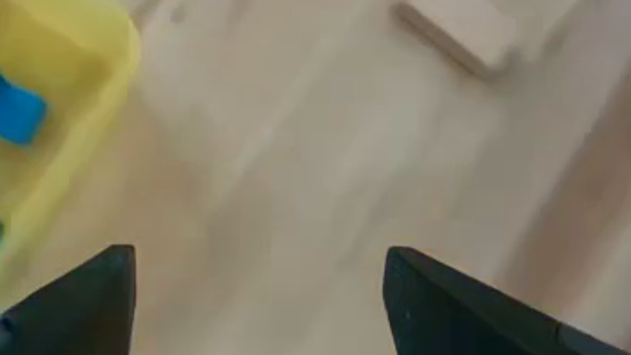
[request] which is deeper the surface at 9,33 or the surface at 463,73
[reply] The surface at 463,73, it's more distant.
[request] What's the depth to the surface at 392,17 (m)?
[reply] The camera is 0.324 meters from the surface at 392,17.
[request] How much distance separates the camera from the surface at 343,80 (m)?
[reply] Depth: 0.313 meters.
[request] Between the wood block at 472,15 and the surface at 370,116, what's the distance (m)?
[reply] Approximately 0.074 meters.
